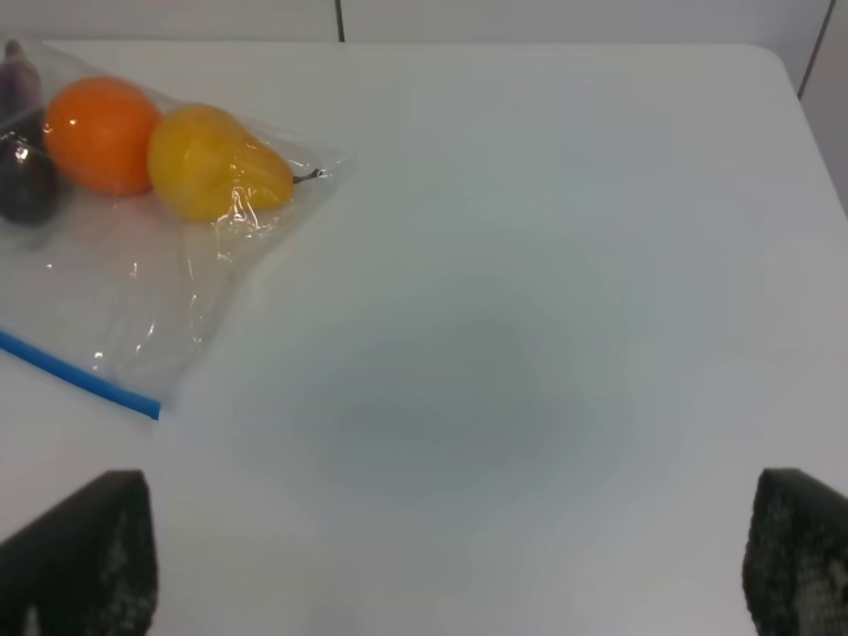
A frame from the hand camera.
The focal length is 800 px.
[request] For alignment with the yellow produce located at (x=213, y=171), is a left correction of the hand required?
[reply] Yes
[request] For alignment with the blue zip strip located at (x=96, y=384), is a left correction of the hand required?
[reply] Yes
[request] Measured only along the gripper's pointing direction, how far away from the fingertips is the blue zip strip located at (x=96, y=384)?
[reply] 31.4 centimeters
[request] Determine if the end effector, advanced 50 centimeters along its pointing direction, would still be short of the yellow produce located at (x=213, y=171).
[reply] No
